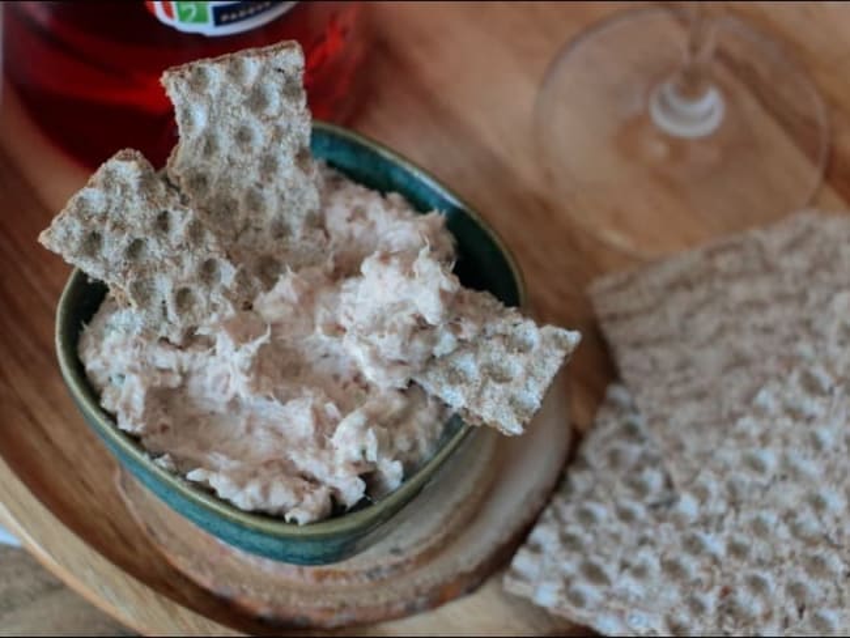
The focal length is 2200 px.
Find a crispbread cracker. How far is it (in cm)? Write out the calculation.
Pixel: (249, 154)
Edge pixels: (225, 55), (277, 272)
Apparent size = √((277 - 225)² + (272 - 55)²) = 223 px
Physical size ≈ 5.0 cm
Depth = focal length × physical size / apparent size = 2200 × 5.0 / 223 = 49.3 cm
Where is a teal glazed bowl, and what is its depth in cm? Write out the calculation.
Pixel: (362, 518)
Edge pixels: (178, 510), (460, 200)
Apparent size = √((460 - 178)² + (510 - 200)²) = 419 px
Physical size ≈ 9.6 cm
Depth = focal length × physical size / apparent size = 2200 × 9.6 / 419 = 50.4 cm
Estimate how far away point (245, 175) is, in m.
0.49
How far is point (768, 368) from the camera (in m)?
0.56
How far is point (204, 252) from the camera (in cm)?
48.5
